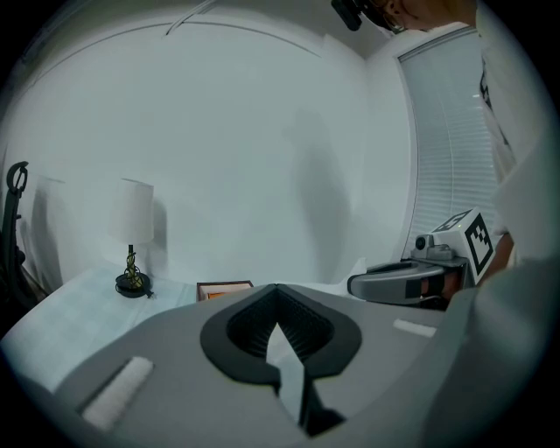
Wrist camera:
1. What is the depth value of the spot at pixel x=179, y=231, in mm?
Approximately 437 millimetres.
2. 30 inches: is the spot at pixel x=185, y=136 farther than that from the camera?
No.
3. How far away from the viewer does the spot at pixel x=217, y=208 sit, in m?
Approximately 0.472 metres.
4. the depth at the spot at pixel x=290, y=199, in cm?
Approximately 56.1 centimetres.
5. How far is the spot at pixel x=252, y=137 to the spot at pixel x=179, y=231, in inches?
Approximately 18.2 inches.
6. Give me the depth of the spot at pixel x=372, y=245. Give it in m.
Approximately 0.556 metres.
